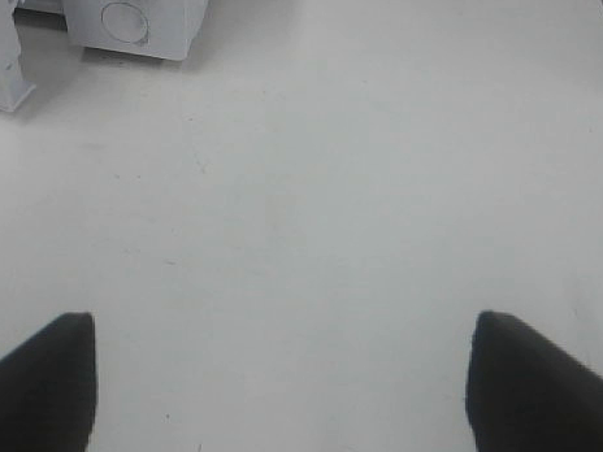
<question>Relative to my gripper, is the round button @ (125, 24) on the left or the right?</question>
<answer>Left</answer>
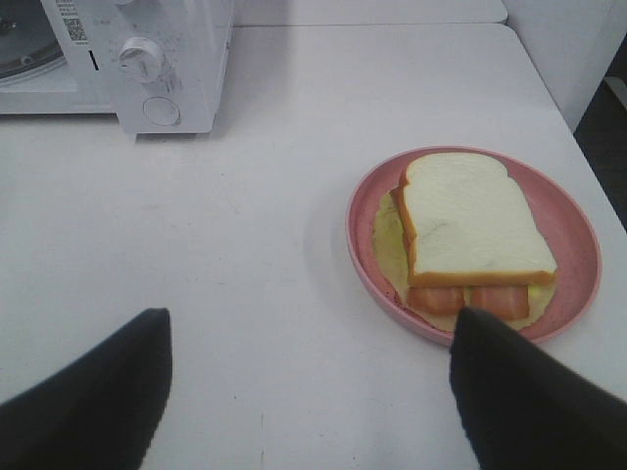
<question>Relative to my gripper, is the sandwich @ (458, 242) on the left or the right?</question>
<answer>Right</answer>
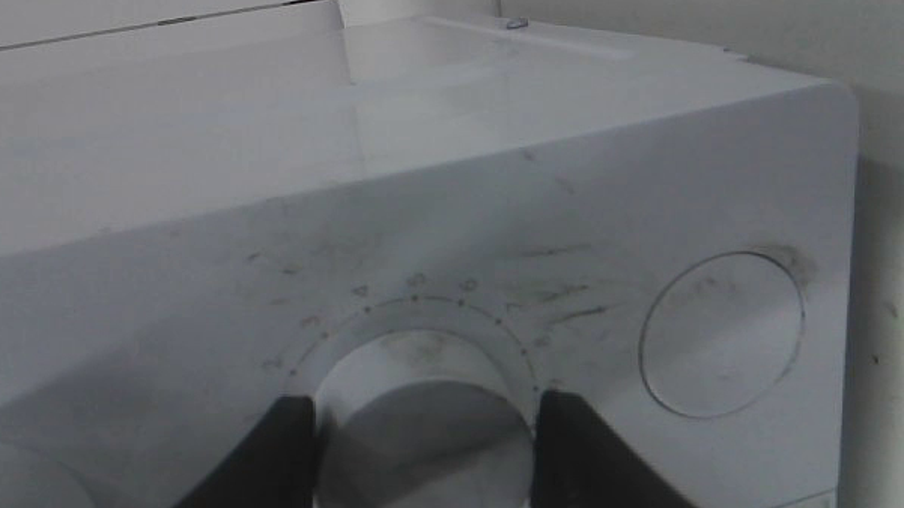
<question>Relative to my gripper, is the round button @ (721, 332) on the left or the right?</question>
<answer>Right</answer>
